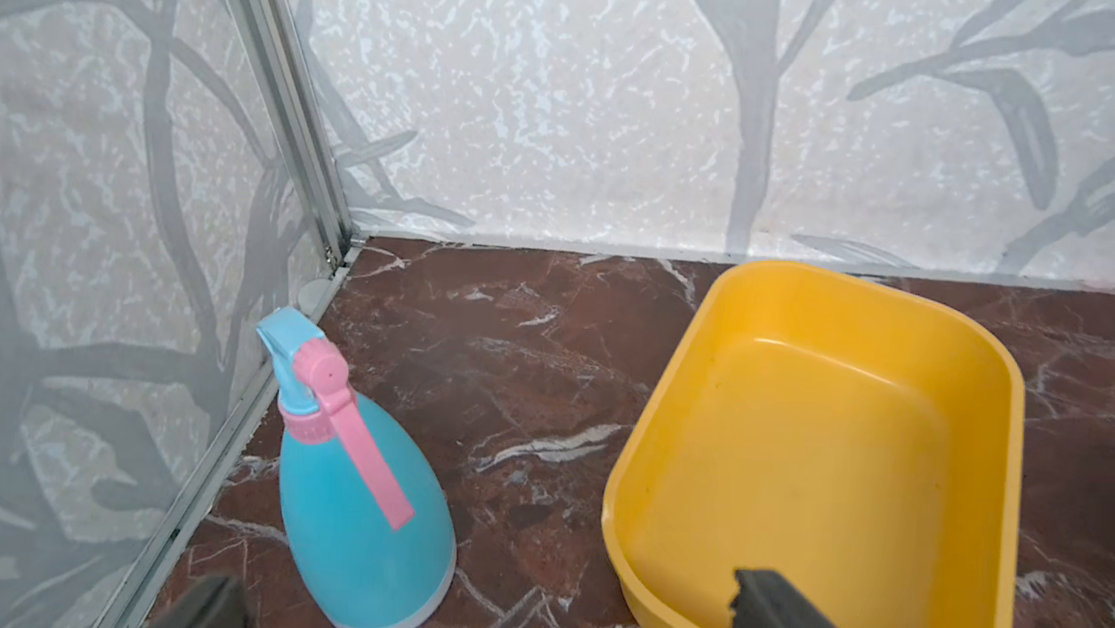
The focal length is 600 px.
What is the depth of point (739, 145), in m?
0.481
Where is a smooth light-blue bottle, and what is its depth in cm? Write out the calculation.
Location: (344, 555)
Opposite edges: (281, 495), (414, 443)
Span in the image = sqrt((414 - 281)^2 + (495 - 443)^2) = 143 px
Physical span: about 6.4 cm
Depth = focal length * physical span / span in the image = 600 * 6.4 / 143 = 26.9 cm
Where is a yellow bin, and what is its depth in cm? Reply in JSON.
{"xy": [825, 448], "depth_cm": 36.8}
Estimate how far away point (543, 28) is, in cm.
46.1
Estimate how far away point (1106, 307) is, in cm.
42.9
